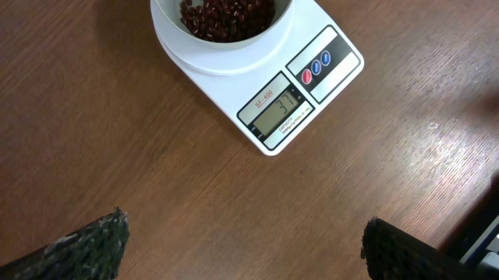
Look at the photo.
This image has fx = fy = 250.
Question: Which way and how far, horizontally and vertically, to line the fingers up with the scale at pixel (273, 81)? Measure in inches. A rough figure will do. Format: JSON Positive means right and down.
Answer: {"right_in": 1, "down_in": 0}

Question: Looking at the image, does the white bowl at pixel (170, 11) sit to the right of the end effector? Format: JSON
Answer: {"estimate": false}

